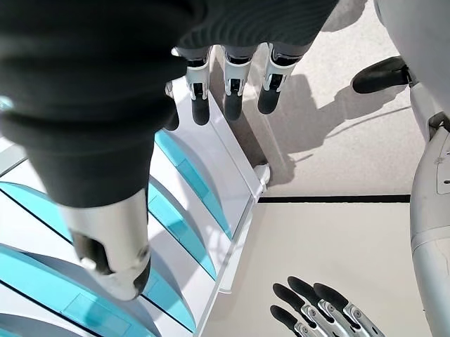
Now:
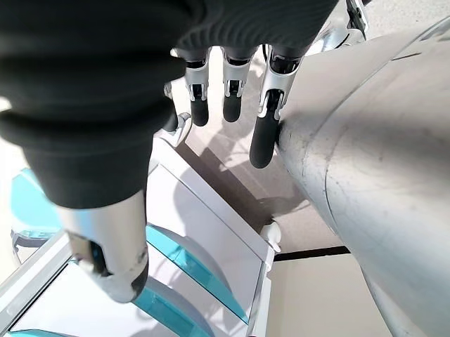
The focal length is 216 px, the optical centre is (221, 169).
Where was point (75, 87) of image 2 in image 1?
on the gripper
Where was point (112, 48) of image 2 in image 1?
on the gripper
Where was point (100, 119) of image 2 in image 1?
on the gripper
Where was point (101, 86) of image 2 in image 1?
on the gripper
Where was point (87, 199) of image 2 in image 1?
on the gripper
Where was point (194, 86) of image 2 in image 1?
on the gripper
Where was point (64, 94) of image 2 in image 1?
on the gripper
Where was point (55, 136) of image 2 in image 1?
on the gripper
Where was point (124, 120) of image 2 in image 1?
on the gripper
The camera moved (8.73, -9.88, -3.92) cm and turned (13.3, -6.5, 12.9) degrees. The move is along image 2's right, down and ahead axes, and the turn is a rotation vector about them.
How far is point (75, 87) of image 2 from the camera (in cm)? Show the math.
Same point in image 1: it moves with the camera, so can't triangulate
Depth by eye ~ 4.2 cm
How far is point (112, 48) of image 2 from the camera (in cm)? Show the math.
Same point in image 1: it moves with the camera, so can't triangulate
Depth by eye ~ 4.3 cm
